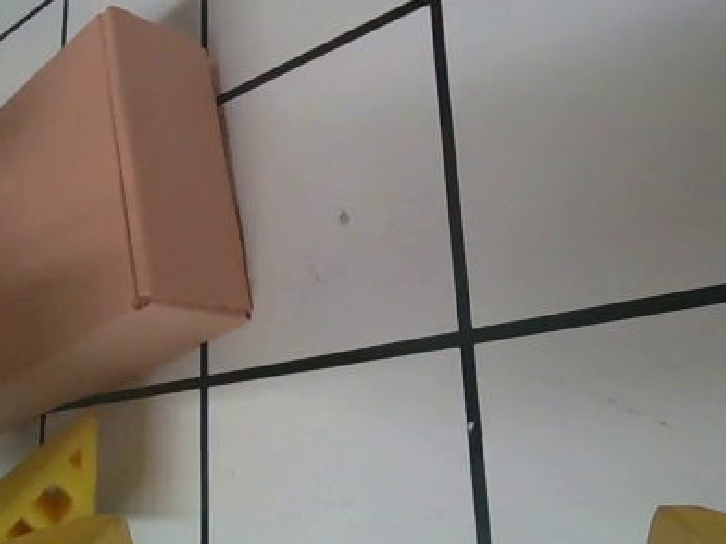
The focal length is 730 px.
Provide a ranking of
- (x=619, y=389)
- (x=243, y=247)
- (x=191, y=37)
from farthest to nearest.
(x=191, y=37) → (x=243, y=247) → (x=619, y=389)

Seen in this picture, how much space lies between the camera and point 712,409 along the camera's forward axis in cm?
14.7

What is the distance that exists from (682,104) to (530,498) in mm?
96

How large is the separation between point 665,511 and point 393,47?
16.4 cm

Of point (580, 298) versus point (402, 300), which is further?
point (402, 300)

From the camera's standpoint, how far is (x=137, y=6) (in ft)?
1.015

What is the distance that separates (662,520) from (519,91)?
12.7 cm

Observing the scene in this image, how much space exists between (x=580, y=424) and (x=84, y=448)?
152 millimetres

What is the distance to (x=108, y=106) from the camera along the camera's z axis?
0.225m

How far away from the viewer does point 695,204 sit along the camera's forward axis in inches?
6.16

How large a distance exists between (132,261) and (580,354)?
0.409ft

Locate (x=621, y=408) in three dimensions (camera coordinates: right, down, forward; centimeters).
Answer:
(5.6, 3.0, 15.8)

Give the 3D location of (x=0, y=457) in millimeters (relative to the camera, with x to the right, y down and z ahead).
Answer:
(-157, 81, 315)

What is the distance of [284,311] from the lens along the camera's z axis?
22.6 cm

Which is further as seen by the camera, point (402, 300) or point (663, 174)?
point (402, 300)

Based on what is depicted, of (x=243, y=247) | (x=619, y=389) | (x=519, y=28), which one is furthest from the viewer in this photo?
(x=243, y=247)

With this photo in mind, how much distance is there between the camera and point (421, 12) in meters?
0.213

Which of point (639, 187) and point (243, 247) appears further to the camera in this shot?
point (243, 247)

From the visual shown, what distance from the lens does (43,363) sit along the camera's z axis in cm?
23.1

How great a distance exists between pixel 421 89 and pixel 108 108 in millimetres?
96

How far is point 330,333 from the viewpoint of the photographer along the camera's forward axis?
0.700 feet

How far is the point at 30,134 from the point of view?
25.1 cm

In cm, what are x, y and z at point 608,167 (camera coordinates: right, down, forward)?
(5.7, -2.4, 17.0)
